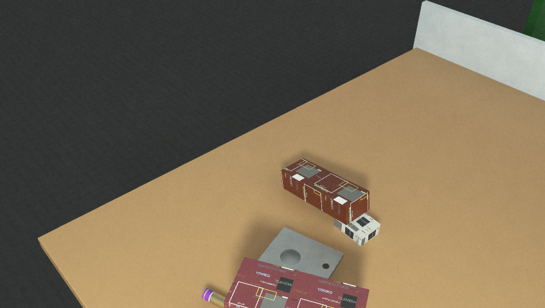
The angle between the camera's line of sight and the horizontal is 39°.
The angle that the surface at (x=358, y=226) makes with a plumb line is 90°.
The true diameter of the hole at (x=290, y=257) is 3.6 cm.
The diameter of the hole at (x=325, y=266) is 1.2 cm.
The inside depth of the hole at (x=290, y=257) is 0.9 cm.
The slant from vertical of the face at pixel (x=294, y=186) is 0°.
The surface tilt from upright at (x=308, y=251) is 90°.
